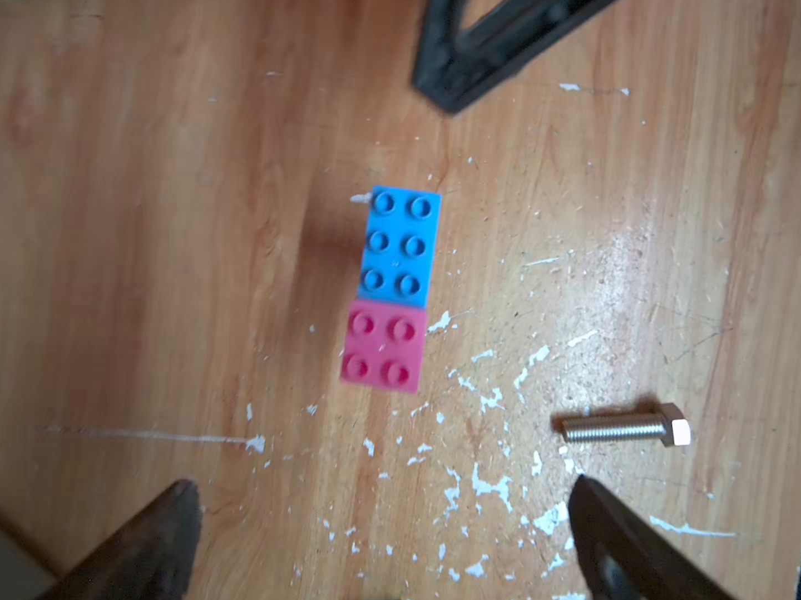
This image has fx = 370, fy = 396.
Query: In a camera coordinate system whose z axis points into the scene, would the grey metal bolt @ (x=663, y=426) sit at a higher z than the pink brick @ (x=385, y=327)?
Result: yes
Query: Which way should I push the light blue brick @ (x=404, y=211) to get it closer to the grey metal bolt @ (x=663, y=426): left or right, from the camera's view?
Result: right
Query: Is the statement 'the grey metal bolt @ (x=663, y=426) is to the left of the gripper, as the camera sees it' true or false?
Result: false
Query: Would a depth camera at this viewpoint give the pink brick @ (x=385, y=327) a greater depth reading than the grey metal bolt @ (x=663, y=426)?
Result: no
